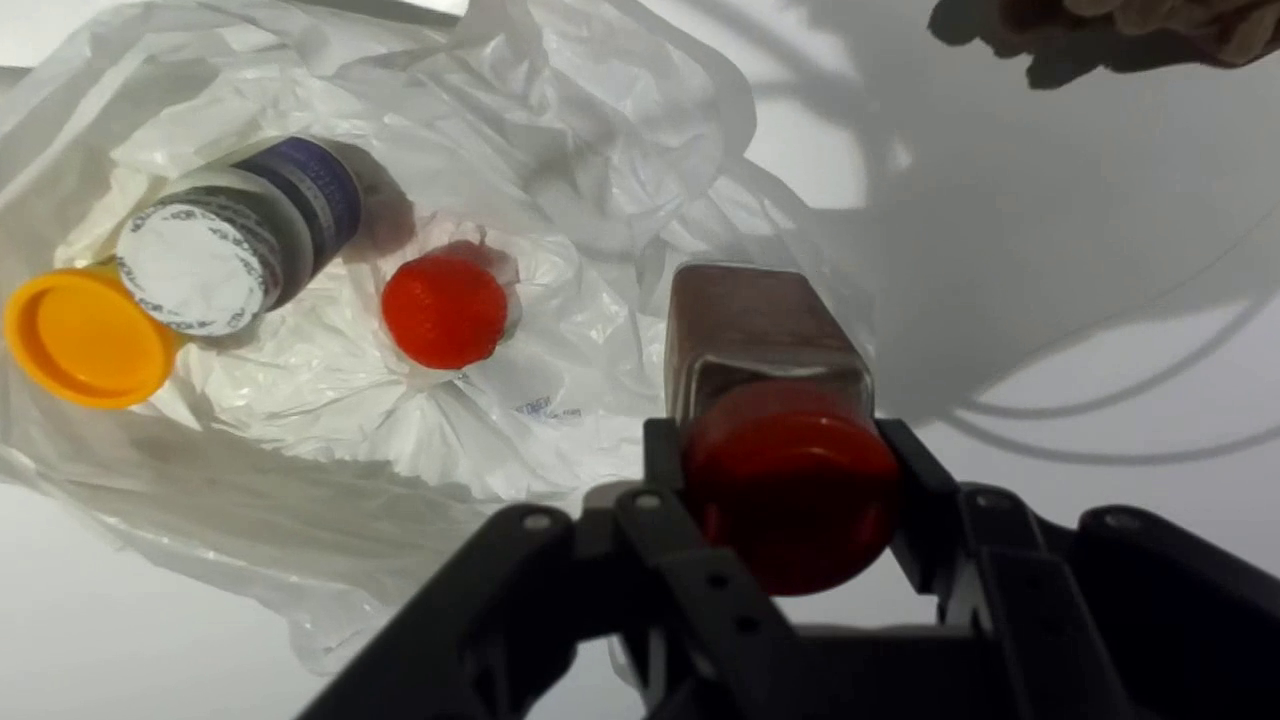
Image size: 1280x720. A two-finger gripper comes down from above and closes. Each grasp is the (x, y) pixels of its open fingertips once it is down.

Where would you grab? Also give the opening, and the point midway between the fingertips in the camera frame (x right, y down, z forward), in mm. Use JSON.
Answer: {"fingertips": [[385, 366], [533, 233]], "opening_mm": 84, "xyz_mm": [-73, -24, 285]}

